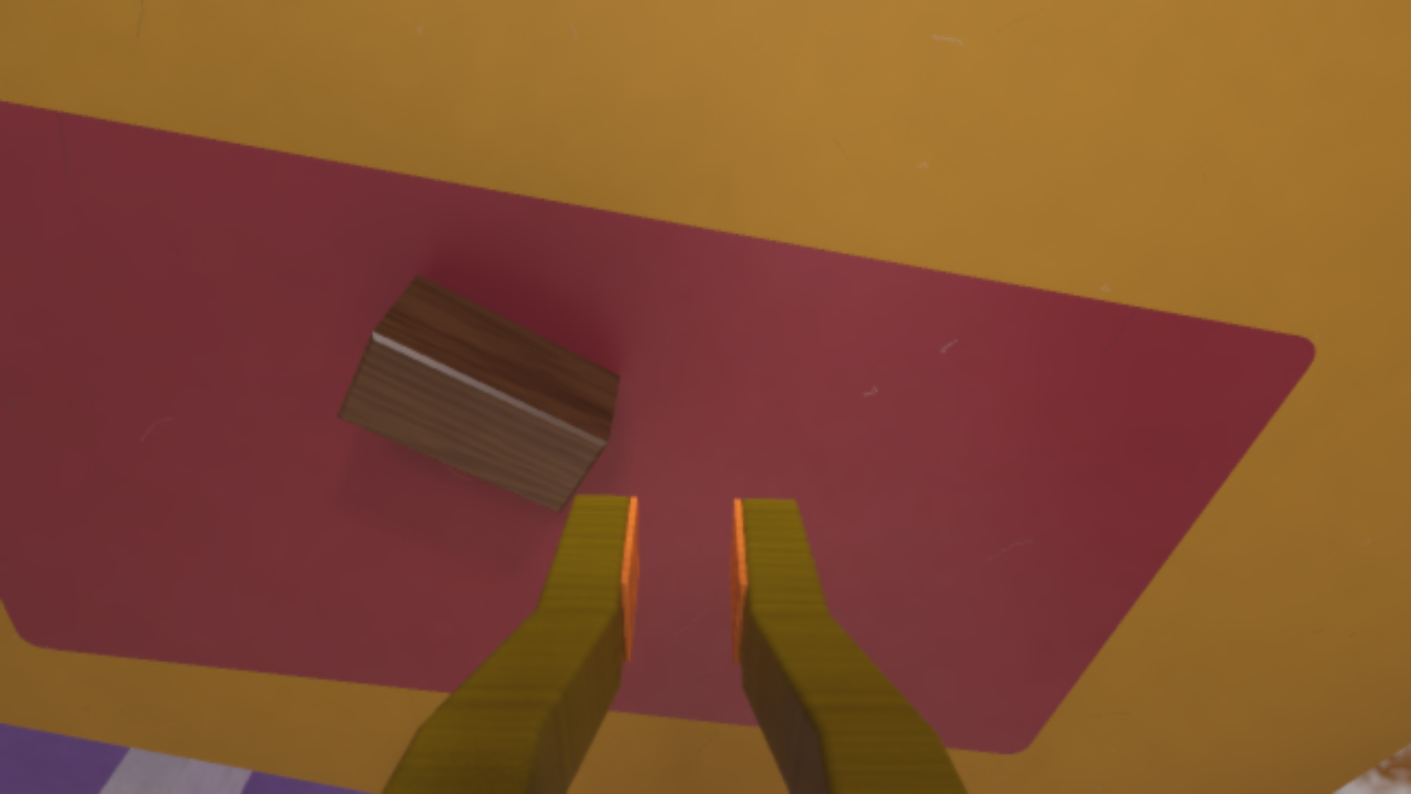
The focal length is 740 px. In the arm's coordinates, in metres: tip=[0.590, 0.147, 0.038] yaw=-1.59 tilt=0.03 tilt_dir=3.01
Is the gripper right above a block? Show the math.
Block: at (483, 395)
Spot straight below the gripper: (693, 247)
Offset right in the picture ≈ -0.061 m
Offset up in the picture ≈ -0.031 m
Picture right, in the arm's axes = (cos(yaw), sin(yaw)) = (cos(-1.59), sin(-1.59)) = (-0.019, -1.000)
Picture up, in the arm's axes = (-sin(yaw), cos(yaw)) = (1.000, -0.019)
Move = offset right × picture right + offset up × picture up = -0.061 × (-0.019, -1.000) + (-0.031) × (1.000, -0.019) = (-0.030, 0.062) m
New position = tip + move = (0.590, 0.147) + (-0.030, 0.062) = (0.560, 0.209) m
Length of the move = √((-0.030)² + 0.062²) = 0.069 m
Lined up (within 0.02 m)? 0.069 ≥ 0.02, so no
